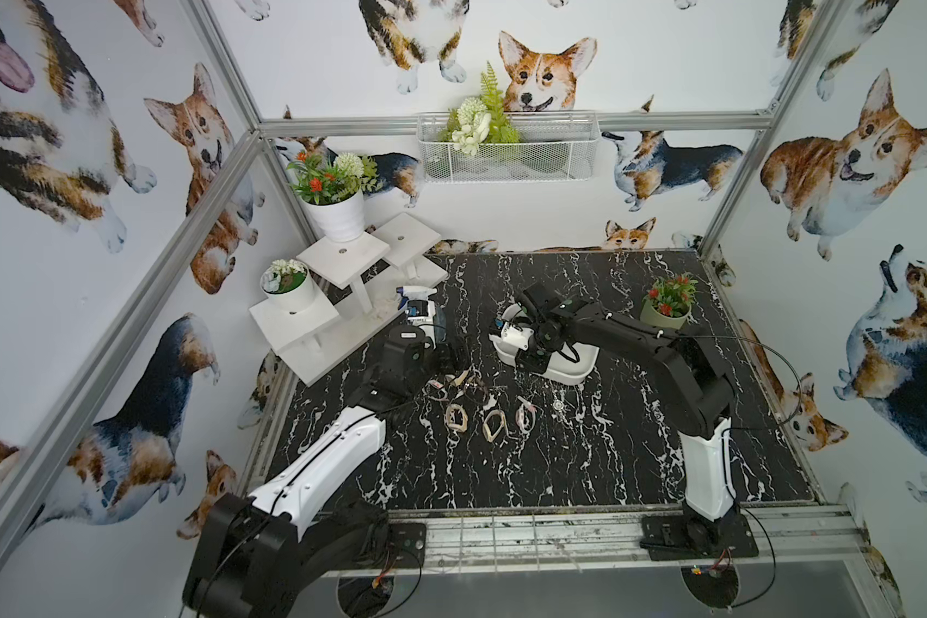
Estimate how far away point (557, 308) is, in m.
0.74
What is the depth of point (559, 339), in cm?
74.5
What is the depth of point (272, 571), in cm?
39.2
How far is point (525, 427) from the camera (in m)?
0.89
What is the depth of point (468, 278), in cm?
119.1
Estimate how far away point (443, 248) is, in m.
1.27
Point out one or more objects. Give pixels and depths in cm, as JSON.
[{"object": "small white pot white flowers", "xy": [288, 284], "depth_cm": 85.9}, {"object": "large white pot red flowers", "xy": [332, 192], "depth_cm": 86.1}, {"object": "beige slim strap watch", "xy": [491, 436], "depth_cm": 85.7}, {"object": "white tiered plant stand", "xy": [362, 279], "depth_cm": 101.3}]
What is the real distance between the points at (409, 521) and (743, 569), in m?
0.62
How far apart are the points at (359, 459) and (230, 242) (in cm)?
58.2
